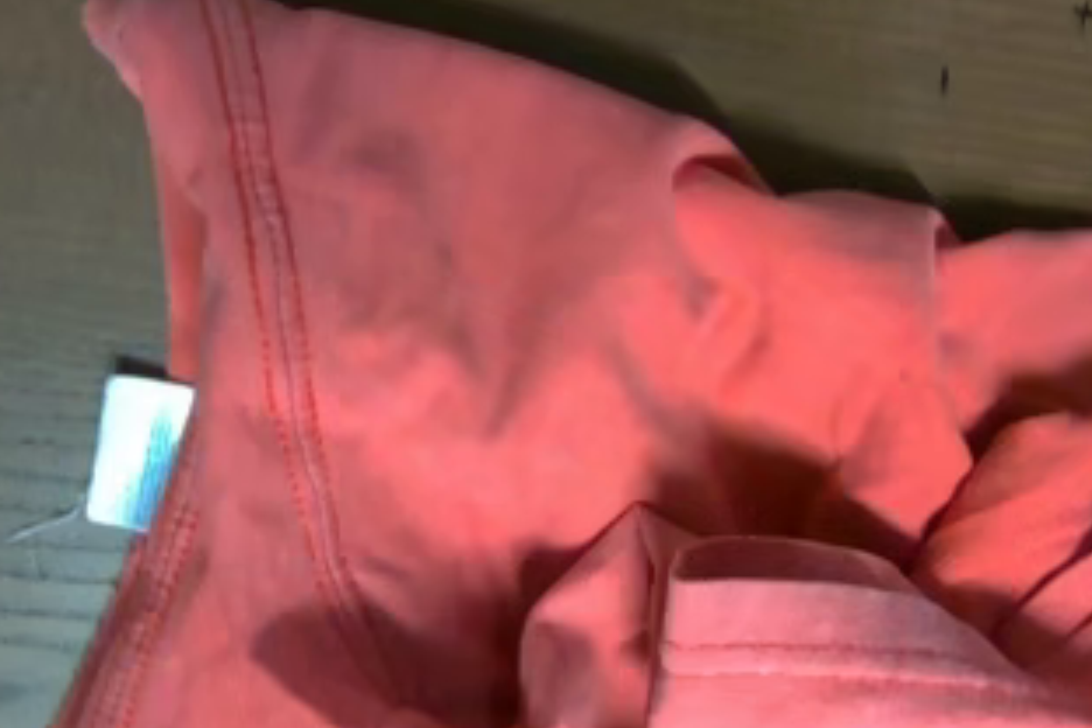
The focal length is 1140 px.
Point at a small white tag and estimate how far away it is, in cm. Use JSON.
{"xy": [148, 404], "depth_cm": 23.4}
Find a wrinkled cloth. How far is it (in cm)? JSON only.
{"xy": [747, 523], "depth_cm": 25.2}
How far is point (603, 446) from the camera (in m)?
0.237
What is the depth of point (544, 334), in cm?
22.9
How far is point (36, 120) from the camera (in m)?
0.218
